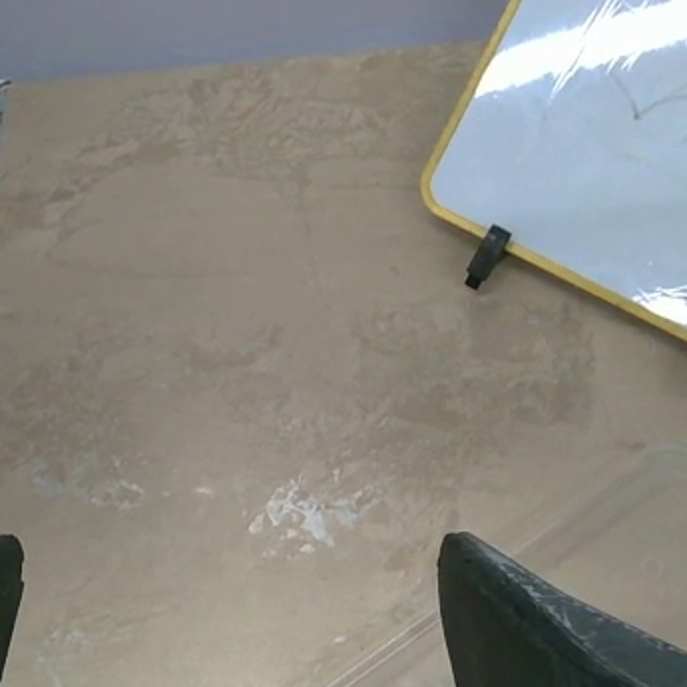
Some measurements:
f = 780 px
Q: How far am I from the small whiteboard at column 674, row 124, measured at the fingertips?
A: About 40.2 cm from the small whiteboard at column 674, row 124.
